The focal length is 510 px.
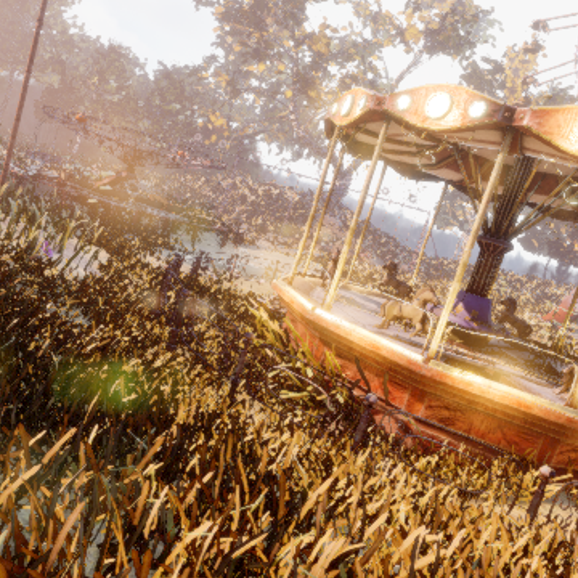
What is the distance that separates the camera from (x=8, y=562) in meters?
1.98

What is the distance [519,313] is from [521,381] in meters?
31.5

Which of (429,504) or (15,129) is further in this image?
(15,129)

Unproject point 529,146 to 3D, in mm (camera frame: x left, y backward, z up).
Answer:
(-3490, -7730, 2112)

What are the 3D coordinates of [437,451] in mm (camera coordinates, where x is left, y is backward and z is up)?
(-2079, -7630, -2289)

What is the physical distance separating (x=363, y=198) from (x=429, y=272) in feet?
172

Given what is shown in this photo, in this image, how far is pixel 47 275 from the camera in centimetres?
870

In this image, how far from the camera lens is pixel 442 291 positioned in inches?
1375

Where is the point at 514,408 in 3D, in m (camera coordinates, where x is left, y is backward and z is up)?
(-3.02, -7.30, -1.59)

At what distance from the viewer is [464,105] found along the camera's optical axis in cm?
717

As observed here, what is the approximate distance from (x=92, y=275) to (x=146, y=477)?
8525 mm

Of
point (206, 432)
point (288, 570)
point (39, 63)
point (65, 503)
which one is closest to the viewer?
point (288, 570)

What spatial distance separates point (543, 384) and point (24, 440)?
8.46 m

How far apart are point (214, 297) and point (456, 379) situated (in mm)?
7834

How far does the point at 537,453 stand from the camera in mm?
7584

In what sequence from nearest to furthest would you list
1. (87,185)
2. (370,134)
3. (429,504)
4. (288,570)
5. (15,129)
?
(288,570), (429,504), (370,134), (15,129), (87,185)

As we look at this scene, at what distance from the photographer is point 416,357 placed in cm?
743

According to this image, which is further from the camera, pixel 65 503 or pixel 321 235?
pixel 321 235

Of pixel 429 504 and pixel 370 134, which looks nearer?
pixel 429 504

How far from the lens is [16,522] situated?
213 centimetres

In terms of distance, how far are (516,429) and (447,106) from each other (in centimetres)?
463

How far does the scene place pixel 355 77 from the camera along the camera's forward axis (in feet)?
174

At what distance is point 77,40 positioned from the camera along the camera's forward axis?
74890 millimetres
